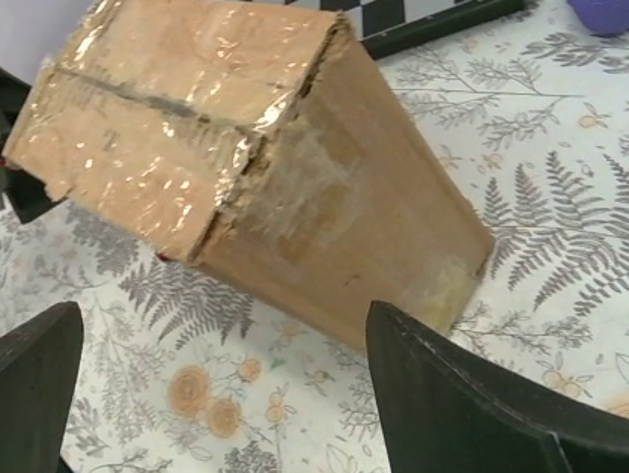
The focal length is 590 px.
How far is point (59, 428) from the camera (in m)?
0.131
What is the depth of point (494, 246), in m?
0.362
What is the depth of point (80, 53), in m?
0.303
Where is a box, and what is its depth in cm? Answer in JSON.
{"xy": [237, 134], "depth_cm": 21.3}
